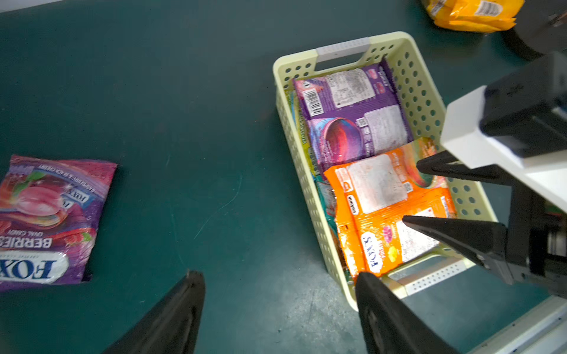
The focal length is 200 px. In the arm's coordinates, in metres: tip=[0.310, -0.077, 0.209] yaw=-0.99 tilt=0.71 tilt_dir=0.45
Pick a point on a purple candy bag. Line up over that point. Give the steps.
Purple candy bag: at (48, 220)
Where the gripper would land: (266, 242)
Error right in the image ≈ -0.267 m
Error up in the image ≈ 0.028 m
Image right, in the arm's axes = (cos(yaw), sin(yaw)) = (cos(-0.99), sin(-0.99)) = (0.549, -0.836)
Image up, in the arm's axes = (-sin(yaw), cos(yaw)) = (0.836, 0.549)
Move = error right · image right + error up · image up = -0.267 · (0.549, -0.836) + 0.028 · (0.836, 0.549) = (-0.123, 0.239) m
New position = tip + move = (0.310, -0.077) + (-0.123, 0.239) = (0.187, 0.162) m
Distance to move = √((-0.123)² + 0.239²) = 0.269 m
Lined up before the move (within 0.02 m)? 0.269 ≥ 0.02, so no
